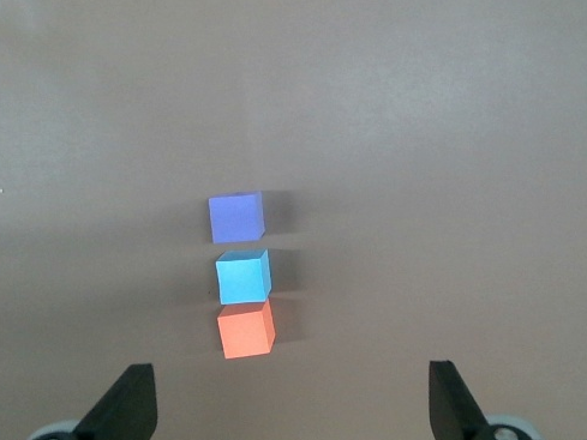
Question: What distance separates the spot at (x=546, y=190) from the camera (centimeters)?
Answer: 62.4 cm

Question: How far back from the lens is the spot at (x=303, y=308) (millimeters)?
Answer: 691 mm

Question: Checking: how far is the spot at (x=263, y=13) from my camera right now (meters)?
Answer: 0.621 m

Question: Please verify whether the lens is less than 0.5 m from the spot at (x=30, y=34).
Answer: No

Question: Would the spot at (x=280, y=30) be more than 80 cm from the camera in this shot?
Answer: No

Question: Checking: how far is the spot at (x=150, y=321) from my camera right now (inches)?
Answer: 28.3 in

